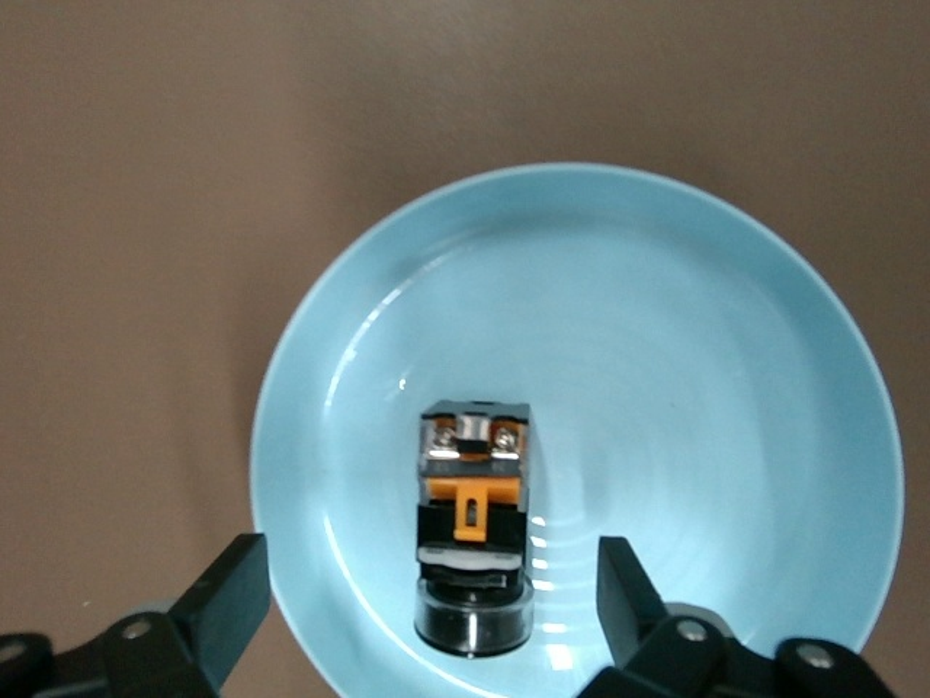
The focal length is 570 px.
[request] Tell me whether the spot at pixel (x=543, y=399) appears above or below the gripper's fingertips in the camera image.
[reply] above
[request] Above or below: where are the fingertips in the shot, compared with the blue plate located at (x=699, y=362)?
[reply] below
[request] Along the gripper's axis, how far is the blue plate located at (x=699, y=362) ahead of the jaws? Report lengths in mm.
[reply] 13 mm
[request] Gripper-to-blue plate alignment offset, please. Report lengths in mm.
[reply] 81 mm to the right and 59 mm up
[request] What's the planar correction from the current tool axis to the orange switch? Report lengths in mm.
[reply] 11 mm to the right and 17 mm up
